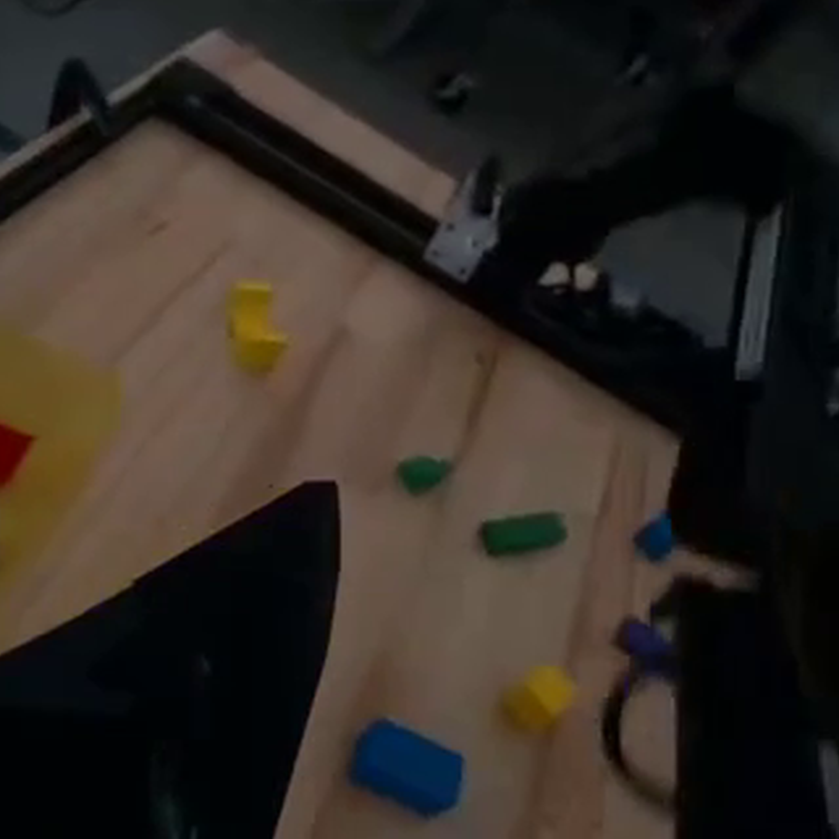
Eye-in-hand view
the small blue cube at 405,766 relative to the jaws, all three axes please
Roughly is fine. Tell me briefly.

The move is 6 centimetres left, 32 centimetres down and 29 centimetres forward.

